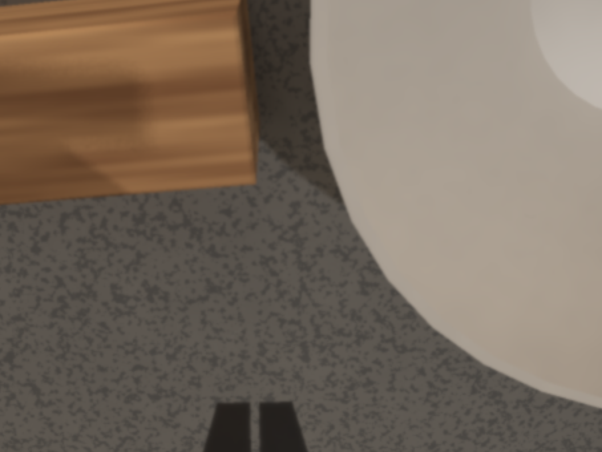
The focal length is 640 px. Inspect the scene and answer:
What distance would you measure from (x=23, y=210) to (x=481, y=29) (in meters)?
0.141

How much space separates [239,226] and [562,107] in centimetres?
9.7

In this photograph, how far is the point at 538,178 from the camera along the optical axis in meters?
0.178

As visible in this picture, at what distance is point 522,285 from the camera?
0.168m

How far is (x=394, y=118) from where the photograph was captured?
0.148 meters

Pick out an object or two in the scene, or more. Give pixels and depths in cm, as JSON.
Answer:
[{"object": "block", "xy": [52, 100], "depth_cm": 13.2}]

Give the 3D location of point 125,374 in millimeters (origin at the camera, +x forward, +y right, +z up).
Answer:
(224, -63, -53)

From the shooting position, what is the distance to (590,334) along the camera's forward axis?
6.63 inches

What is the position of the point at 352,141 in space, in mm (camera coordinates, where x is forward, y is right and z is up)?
(130, 10, 17)

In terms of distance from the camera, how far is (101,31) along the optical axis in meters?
0.126

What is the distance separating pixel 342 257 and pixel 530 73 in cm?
7.5

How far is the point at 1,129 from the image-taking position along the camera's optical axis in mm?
135

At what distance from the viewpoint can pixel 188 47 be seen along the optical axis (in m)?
0.128

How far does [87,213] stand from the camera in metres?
0.192
